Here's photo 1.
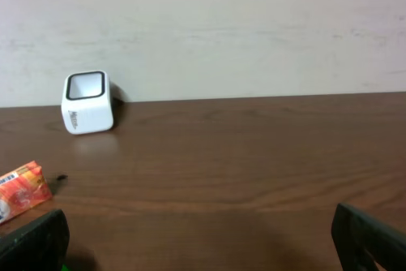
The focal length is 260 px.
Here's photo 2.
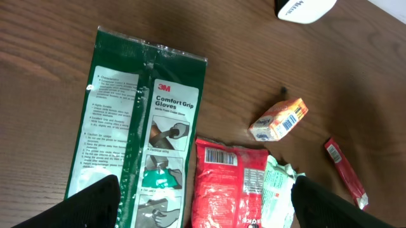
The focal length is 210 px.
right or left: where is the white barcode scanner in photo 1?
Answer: left
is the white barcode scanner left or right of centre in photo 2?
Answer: right
